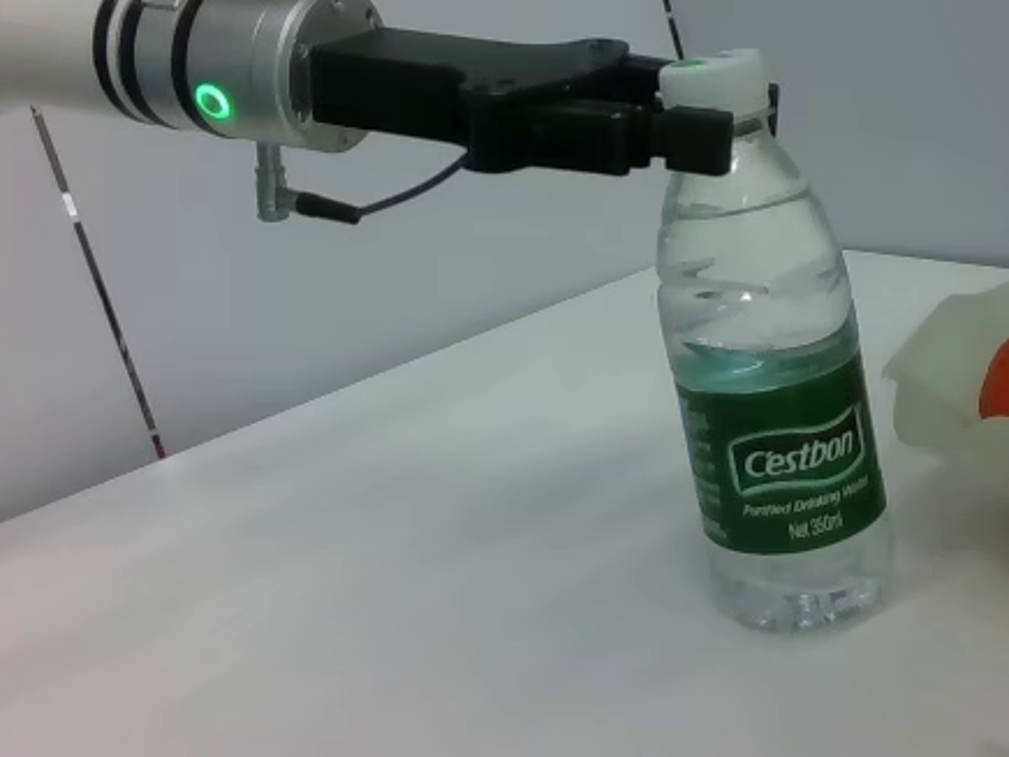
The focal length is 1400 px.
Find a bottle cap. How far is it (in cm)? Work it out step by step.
Position in the image: (727, 82)
Opposite edges: (660, 83), (767, 83)
Size in the image = 767 - 660 = 107 px
Physical size: about 3.2 cm
Distance = focal length * physical size / size in the image = 1400 * 3.2 / 107 = 41.9 cm
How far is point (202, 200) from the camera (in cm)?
85.0
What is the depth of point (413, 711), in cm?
45.9
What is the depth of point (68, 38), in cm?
46.3
